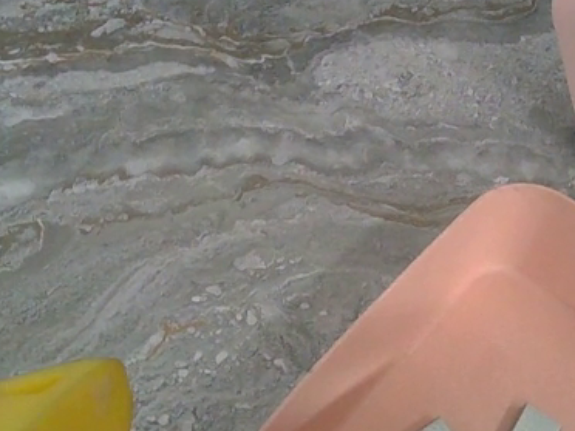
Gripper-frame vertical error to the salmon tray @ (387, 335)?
Down 5.5 centimeters
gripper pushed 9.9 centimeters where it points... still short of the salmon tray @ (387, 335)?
No
